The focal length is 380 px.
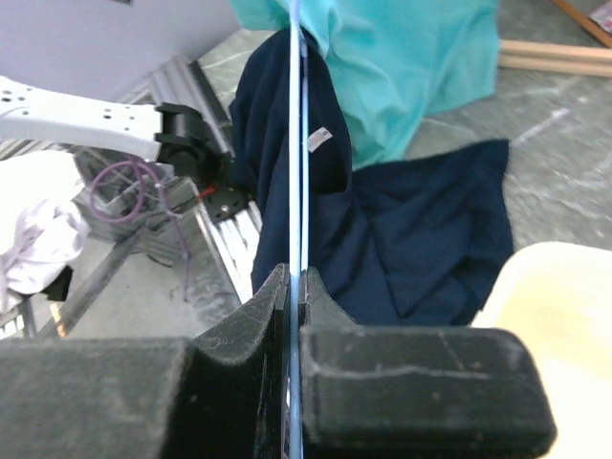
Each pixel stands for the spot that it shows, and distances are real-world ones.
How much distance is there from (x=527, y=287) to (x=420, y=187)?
0.215 m

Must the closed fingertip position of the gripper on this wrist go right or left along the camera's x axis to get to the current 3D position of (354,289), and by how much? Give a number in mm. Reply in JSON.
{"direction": "right", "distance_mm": 56}

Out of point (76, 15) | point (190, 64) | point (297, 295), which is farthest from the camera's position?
point (190, 64)

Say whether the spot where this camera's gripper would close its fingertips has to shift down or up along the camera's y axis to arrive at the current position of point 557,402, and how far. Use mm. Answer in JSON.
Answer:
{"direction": "down", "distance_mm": 185}

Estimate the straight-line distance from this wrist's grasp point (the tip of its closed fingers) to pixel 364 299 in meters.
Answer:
0.344

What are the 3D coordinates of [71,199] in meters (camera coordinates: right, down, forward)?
(-0.460, -0.052, 0.708)

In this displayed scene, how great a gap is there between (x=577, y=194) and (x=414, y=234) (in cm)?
22.1

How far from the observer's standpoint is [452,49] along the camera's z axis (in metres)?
0.545

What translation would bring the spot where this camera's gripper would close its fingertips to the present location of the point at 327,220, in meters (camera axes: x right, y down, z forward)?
(0.022, -0.025, 0.352)

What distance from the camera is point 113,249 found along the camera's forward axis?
693mm

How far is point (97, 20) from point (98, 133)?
296 millimetres

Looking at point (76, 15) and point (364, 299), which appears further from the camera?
point (76, 15)

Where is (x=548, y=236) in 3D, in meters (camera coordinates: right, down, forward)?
(0.306, 0.013, 0.485)

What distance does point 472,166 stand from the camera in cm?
49.8

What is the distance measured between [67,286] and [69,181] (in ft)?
0.681

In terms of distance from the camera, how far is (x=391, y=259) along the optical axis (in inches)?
19.06

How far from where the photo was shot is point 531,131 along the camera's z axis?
529 mm

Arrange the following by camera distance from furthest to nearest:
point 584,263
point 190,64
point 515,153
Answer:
1. point 190,64
2. point 515,153
3. point 584,263

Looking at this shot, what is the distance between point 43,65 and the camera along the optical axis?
0.655 metres

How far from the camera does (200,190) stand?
0.645 metres

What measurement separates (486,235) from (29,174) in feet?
2.692

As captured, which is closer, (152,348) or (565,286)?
(152,348)

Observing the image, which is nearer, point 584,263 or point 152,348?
point 152,348

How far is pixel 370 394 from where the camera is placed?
31mm

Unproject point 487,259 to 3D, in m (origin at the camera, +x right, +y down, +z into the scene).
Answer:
(0.218, 0.041, 0.468)

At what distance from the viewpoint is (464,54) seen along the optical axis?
1.793 feet

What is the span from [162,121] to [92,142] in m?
0.093
